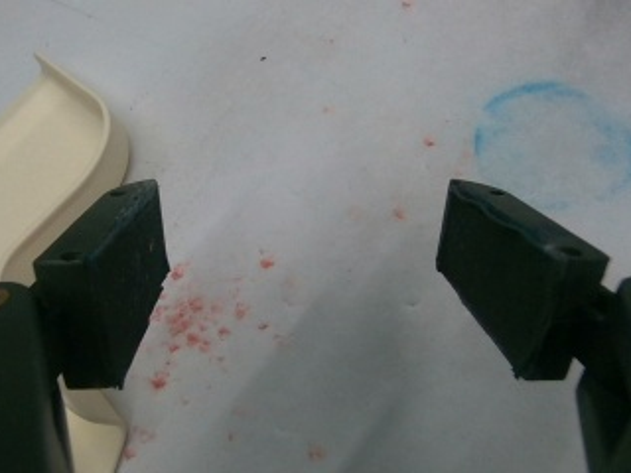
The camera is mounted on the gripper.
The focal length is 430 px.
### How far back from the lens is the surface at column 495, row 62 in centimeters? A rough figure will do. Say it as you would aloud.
sixteen centimetres

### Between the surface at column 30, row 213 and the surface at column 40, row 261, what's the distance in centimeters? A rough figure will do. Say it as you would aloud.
thirteen centimetres

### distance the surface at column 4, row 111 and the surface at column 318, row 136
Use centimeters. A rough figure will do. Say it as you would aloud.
seventeen centimetres

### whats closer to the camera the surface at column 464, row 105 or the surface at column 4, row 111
the surface at column 464, row 105

